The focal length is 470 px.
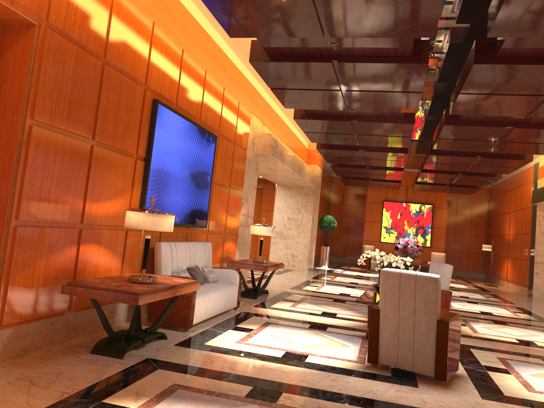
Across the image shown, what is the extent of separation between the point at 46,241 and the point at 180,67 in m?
3.06

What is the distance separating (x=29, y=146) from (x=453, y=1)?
16.2 feet

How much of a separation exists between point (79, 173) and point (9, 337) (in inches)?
57.7

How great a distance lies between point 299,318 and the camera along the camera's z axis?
22.0 ft

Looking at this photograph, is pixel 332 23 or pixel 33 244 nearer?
pixel 33 244

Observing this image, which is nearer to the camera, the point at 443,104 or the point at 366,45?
the point at 366,45

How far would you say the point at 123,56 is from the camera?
4.84 meters

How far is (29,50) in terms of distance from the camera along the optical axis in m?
3.70

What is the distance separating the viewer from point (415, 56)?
5.45 m

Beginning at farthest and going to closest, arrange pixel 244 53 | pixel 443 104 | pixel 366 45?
pixel 443 104 > pixel 244 53 > pixel 366 45

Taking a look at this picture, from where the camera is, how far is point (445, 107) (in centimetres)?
1004

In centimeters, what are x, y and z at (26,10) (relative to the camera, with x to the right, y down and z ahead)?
(-187, -133, 358)

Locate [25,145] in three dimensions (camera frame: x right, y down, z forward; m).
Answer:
(-1.92, -0.31, 3.67)

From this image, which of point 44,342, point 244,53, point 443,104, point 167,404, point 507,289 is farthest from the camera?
point 507,289

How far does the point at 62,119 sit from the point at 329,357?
3.37 meters

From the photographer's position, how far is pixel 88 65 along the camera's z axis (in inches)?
170

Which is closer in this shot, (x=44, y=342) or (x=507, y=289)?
(x=44, y=342)

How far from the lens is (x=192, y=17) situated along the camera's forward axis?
640 centimetres

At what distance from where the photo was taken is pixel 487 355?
554cm

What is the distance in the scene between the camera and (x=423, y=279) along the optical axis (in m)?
4.25

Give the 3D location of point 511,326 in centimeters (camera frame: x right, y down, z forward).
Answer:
(401, 238, 790)

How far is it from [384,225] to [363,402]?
53.6 ft

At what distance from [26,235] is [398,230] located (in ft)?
56.1
